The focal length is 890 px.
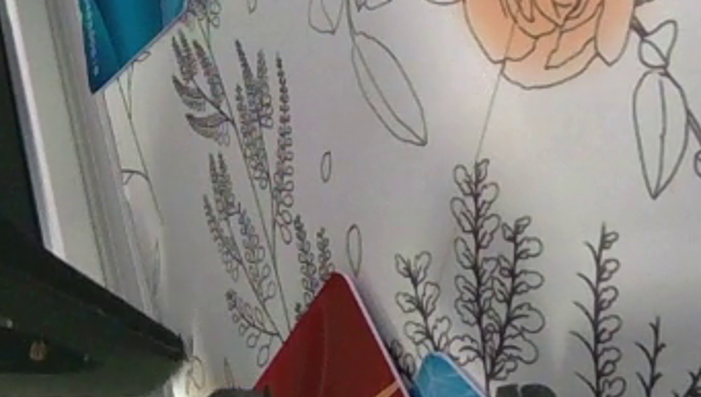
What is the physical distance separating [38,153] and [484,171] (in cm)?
15.4

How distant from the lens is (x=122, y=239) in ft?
0.645

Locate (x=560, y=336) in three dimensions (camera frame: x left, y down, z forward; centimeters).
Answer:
(-2.3, 1.5, 9.6)

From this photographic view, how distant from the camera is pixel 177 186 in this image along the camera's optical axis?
17.2cm

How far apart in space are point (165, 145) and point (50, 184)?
58mm

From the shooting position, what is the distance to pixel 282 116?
13.9 cm

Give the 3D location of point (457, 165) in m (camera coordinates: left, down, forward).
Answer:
(-0.013, -0.004, 0.107)

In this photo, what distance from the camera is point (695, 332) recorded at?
0.083 meters

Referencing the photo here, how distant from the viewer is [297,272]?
139 millimetres

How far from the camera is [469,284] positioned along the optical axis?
0.107 m

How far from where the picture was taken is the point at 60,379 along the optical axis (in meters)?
0.170

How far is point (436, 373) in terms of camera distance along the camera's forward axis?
0.371 ft

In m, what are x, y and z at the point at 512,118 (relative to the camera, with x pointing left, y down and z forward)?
(-0.018, -0.009, 0.099)

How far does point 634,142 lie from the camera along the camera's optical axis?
0.283 feet

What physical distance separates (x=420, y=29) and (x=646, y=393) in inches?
2.00

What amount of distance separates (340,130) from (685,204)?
0.056 meters
